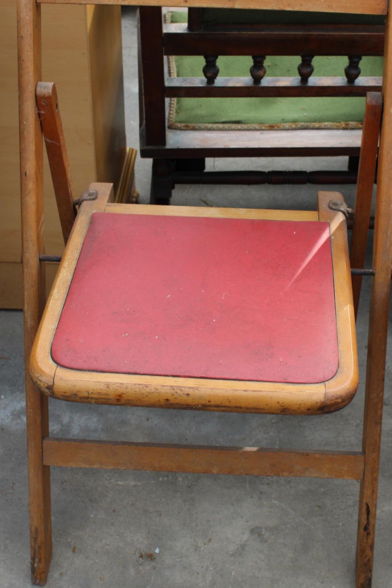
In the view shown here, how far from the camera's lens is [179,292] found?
4.15 ft

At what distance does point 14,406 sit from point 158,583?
0.58 meters

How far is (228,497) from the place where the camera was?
1626mm

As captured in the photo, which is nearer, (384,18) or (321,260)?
(321,260)

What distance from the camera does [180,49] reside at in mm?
1655

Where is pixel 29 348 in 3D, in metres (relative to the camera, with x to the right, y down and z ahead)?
(-0.28, 0.09, 1.34)

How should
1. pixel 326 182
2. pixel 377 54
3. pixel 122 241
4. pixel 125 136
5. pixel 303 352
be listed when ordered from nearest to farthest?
pixel 303 352 → pixel 122 241 → pixel 377 54 → pixel 326 182 → pixel 125 136

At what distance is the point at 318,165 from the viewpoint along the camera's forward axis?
271 cm

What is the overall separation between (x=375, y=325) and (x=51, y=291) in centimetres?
55

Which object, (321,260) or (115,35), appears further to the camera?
(115,35)

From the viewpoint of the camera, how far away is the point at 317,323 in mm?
1206

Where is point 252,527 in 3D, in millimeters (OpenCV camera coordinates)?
(112, 464, 1563)

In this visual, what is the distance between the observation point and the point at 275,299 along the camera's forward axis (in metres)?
1.25

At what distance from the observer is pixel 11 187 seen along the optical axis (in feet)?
6.08

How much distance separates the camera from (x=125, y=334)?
1190 millimetres

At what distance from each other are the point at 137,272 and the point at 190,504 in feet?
1.86

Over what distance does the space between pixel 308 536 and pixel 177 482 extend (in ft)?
0.97

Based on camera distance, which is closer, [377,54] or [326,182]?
[377,54]

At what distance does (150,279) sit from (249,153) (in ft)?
2.03

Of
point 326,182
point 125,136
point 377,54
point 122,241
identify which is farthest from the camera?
point 125,136

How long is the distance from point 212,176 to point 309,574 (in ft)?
3.31

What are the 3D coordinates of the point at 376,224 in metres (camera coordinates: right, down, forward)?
(0.31, -0.12, 1.33)

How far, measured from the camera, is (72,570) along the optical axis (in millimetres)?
1487
